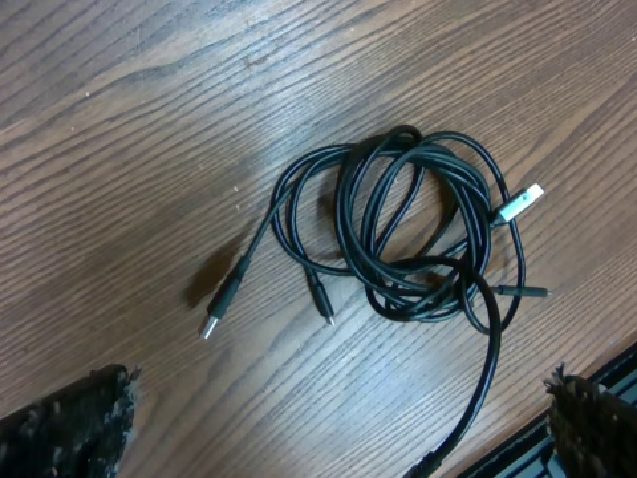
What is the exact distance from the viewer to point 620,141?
0.975ft

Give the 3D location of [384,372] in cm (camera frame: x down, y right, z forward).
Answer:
(9.4, 4.7, 30.3)

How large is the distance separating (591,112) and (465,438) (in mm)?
262

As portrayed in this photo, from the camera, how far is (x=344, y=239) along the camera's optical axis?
23.0 centimetres

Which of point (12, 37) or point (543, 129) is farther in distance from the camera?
point (543, 129)

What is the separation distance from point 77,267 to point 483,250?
230 mm

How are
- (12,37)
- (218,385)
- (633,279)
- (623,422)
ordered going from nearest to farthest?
(623,422) → (12,37) → (218,385) → (633,279)

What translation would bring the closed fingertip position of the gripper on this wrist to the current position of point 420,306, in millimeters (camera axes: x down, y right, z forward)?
(5, 53, 151)

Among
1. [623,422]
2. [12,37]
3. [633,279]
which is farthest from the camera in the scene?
[633,279]

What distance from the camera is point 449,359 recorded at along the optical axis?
0.311 meters

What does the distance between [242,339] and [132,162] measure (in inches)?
4.82

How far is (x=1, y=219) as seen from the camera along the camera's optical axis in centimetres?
23.4

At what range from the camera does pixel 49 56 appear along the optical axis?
22.1 centimetres

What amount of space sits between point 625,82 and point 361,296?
9.41 inches

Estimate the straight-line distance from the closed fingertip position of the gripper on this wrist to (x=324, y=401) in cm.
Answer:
21.8

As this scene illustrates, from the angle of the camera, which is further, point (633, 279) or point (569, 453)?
point (633, 279)

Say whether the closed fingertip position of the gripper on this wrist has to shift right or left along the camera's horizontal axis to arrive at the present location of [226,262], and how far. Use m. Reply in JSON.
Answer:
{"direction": "left", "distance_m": 0.060}

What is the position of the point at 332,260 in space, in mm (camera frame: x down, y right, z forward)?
(14, 9, 276)

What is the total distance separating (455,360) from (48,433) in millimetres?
287

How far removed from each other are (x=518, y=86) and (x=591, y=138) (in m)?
0.072

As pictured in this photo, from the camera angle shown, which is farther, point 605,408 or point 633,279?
point 633,279

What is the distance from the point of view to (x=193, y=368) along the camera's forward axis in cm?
27.4

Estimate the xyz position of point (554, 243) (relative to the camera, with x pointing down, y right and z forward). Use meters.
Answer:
(0.003, 0.174, 0.306)

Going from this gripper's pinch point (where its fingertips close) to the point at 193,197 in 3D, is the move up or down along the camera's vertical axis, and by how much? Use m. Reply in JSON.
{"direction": "up", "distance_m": 0.058}

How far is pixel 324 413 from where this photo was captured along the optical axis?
0.300m

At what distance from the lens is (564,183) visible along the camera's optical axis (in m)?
0.296

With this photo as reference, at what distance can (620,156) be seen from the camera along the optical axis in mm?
300
